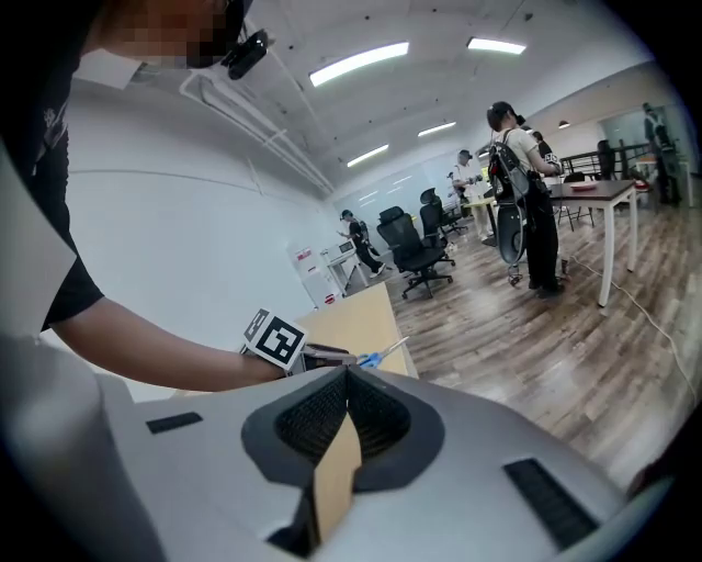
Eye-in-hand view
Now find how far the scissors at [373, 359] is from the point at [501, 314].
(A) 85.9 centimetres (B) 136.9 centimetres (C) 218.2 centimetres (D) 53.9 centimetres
B
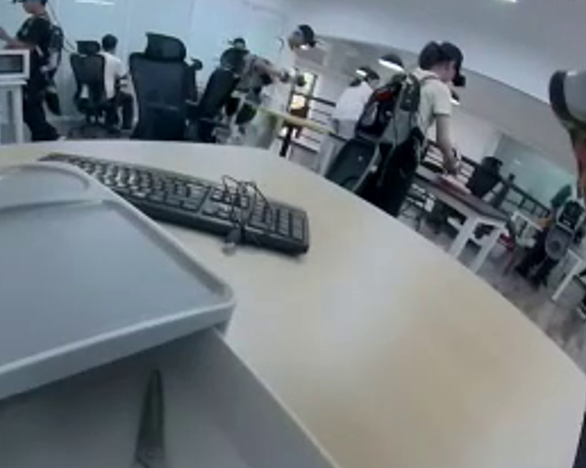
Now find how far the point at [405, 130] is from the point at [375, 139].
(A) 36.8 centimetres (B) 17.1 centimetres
B
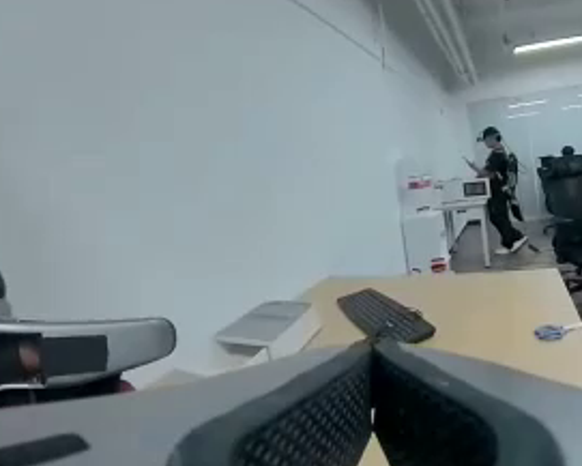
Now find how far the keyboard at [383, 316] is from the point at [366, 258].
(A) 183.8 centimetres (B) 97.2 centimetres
B
